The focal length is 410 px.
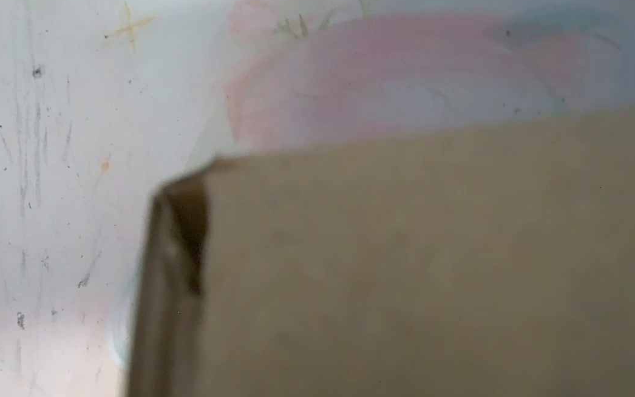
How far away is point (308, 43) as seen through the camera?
22.5 cm

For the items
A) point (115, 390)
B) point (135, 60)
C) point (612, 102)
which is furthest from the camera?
point (135, 60)

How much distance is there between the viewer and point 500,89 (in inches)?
8.35

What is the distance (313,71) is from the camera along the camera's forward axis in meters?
0.22

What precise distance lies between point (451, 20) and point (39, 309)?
0.25 m

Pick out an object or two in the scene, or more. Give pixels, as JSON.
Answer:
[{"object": "cardboard", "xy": [484, 337]}]

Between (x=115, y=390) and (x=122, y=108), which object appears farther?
(x=122, y=108)

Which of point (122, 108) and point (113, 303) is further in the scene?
point (122, 108)

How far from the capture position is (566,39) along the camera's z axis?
21.6 cm

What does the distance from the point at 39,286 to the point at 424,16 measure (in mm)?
239

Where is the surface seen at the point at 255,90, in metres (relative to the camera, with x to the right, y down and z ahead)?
(-0.034, -0.051, 0.220)

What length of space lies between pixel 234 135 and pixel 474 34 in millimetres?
124

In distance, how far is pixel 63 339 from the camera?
7.64 inches

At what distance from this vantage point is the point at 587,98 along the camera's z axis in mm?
209

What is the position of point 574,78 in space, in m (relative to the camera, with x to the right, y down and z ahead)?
(0.113, -0.048, 0.211)

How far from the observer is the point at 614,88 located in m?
0.21

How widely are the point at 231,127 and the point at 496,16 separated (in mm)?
136

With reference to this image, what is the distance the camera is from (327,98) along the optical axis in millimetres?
217
